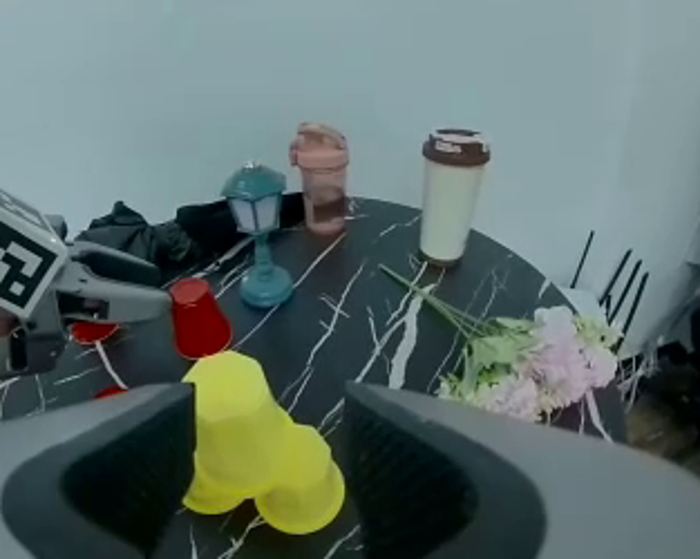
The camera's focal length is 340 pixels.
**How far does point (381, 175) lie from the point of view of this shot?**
About 72.4 centimetres

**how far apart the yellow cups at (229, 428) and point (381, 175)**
About 65.1 centimetres

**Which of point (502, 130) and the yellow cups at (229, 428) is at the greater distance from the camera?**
Point (502, 130)

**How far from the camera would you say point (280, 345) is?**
About 39.7 centimetres

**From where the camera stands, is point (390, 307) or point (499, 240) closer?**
Point (390, 307)

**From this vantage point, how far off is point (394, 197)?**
About 76.1 centimetres

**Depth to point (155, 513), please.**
About 8.1 centimetres

